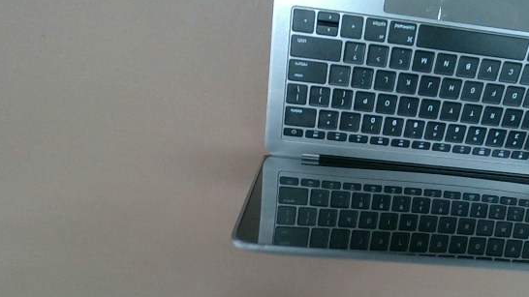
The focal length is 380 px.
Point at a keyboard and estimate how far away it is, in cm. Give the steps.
Pixel: (375, 81)
Edge pixels: (439, 153), (454, 29)
Size in the image = √((454 − 439)² + (153 − 29)²) = 125 px
Real size ≈ 10.1 cm
Depth = focal length × real size ÷ size in the image = 380 × 10.1 ÷ 125 = 30.7 cm
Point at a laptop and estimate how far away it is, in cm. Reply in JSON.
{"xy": [442, 104], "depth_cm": 31.8}
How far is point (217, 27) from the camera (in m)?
0.292
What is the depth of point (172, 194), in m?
0.343
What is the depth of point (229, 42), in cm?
29.6
